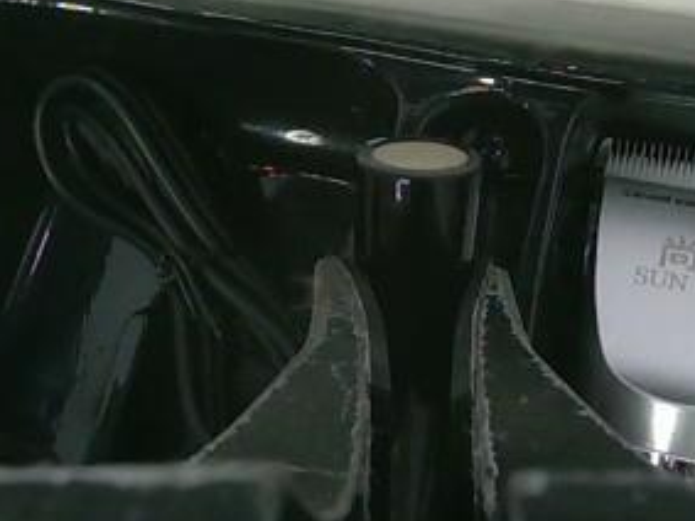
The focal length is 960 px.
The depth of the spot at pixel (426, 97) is seven inches.
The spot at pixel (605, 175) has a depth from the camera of seven inches.
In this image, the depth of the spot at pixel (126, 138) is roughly eight inches.
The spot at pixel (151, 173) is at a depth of eight inches.
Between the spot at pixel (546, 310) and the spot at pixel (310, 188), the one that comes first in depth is the spot at pixel (546, 310).
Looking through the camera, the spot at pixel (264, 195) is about eight inches away.
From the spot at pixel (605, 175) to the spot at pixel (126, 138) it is four inches.
